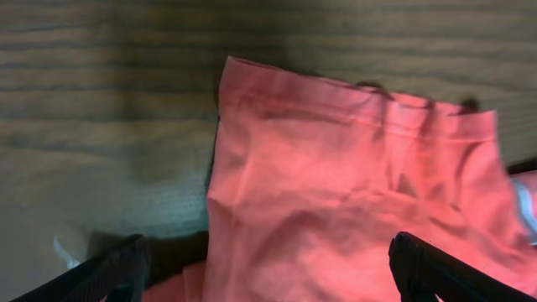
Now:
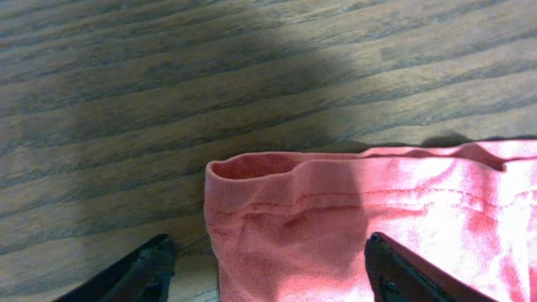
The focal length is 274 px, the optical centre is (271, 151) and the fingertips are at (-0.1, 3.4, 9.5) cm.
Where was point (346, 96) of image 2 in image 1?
[316, 43]
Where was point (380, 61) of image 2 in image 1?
[341, 28]
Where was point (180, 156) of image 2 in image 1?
[207, 54]
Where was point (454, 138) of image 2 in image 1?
[376, 86]
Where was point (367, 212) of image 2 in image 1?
[315, 116]
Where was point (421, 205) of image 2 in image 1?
[348, 120]
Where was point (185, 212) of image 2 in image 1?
[201, 90]
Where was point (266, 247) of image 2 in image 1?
[251, 120]
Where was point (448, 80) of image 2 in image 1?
[380, 50]
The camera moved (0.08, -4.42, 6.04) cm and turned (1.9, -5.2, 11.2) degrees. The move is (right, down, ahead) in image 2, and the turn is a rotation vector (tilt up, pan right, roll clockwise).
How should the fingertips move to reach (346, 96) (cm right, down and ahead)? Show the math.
In image 1: (316, 43)
Lens distortion: small
Without the rotation = (316, 43) rotated by (-1.9, 5.2, -11.2) degrees = (320, 43)
Shift in y = 43 - 96 = -53 px
Pixels from centre = 43 - 151 = -108 px
Depth = (focal length * move down - pixels from centre * move ahead) / shift = (274 * (-4.42) - (-108) * 6.04) / (-53) = (-1211.08 - (-652.32)) / (-53) = -558.76 / (-53) = 10.5 cm
Right of the camera = (x - centre x) * depth / focal length = (346 - 271) * 10.5 / 274 = 2.9 cm
Down from the camera = (y - centre y) * depth / focal length = (96 - 151) * 10.5 / 274 = -2.1 cm
Offset = (right, down, depth) - fingertips = (2.9, -2.1, 10.5) - (-0.1, 3.4, 9.5) = (3.0, -5.5, 1.0) cm
If I closed now, would that point be between the fingertips? no
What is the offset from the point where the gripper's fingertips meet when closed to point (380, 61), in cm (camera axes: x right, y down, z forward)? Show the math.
In image 1: (341, 28)
Lens distortion: small
Without the rotation = (341, 28) rotated by (-1.9, 5.2, -11.2) degrees = (342, 22)
Shift in y = 22 - 61 = -39 px
Pixels from centre = 22 - 151 = -129 px
Depth = (focal length * move down - pixels from centre * move ahead) / shift = (274 * (-4.42) - (-129) * 6.04) / (-39) = (-1211.08 - (-779.16)) / (-39) = -431.92 / (-39) = 11.1 cm
Right of the camera = (x - centre x) * depth / focal length = (380 - 271) * 11.1 / 274 = 4.4 cm
Down from the camera = (y - centre y) * depth / focal length = (61 - 151) * 11.1 / 274 = -3.6 cm
Offset = (right, down, depth) - fingertips = (4.4, -3.6, 11.1) - (-0.1, 3.4, 9.5) = (4.5, -7.0, 1.6) cm
If I closed now, would that point be between the fingertips? no
